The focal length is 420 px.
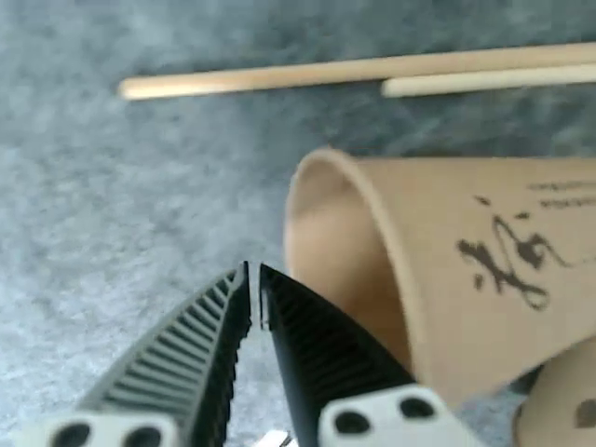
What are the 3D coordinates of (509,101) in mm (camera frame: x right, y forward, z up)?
(67, 133, 39)

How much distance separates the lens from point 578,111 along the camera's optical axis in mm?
135

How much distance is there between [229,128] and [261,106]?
0.01 m

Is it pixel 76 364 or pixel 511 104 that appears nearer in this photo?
pixel 511 104

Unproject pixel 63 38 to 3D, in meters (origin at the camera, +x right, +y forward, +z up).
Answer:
(-0.066, 0.120, 0.053)

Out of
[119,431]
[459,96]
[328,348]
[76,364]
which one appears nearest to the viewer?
[119,431]

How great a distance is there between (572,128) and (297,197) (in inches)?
3.64

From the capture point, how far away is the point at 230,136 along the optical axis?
13.6 cm

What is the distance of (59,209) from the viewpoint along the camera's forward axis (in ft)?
0.48

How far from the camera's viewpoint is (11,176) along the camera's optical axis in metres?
0.14

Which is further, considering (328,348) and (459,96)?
(459,96)

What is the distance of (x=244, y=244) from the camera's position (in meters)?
0.16

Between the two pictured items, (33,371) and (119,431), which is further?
(33,371)

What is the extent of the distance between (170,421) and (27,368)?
0.15 metres

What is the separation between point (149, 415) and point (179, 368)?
0.01m

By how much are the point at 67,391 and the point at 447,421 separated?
0.616 feet

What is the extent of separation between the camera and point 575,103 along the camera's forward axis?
13.3cm

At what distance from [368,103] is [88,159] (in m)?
0.09

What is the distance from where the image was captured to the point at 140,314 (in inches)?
6.84

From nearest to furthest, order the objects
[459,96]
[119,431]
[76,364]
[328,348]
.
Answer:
1. [119,431]
2. [328,348]
3. [459,96]
4. [76,364]

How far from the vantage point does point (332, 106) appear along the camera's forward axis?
132 mm

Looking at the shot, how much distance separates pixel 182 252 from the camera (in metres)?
0.16

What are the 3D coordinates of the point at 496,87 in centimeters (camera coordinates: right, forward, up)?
(6.1, 12.9, 4.2)
